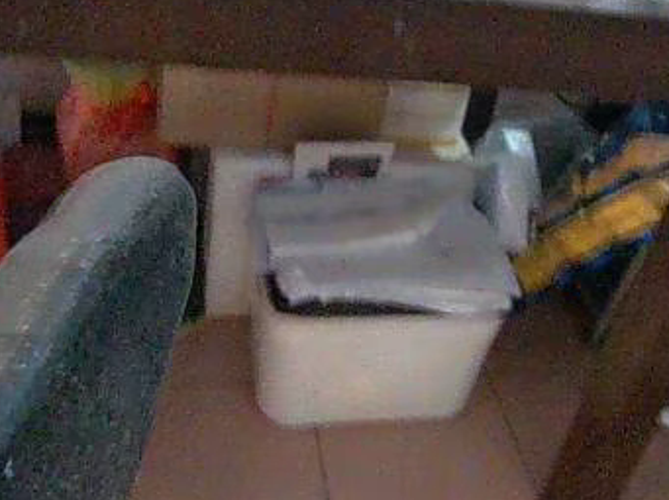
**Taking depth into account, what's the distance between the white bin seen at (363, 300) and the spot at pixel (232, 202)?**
23.7 cm

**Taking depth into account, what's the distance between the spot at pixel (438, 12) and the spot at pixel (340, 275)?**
47.8 cm

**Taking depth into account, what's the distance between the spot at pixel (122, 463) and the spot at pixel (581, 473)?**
91.3 cm

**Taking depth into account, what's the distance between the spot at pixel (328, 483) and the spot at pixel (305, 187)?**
36.7 cm

